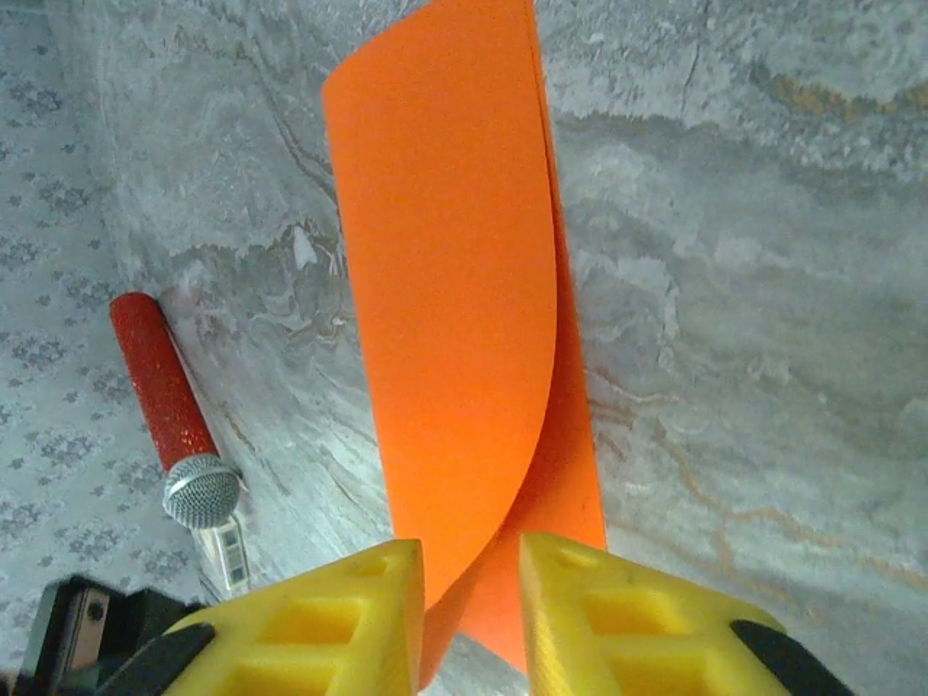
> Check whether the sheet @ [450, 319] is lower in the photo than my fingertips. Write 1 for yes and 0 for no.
0
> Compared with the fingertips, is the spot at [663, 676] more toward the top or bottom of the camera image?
bottom
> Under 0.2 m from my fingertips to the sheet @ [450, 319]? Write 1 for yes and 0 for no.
1
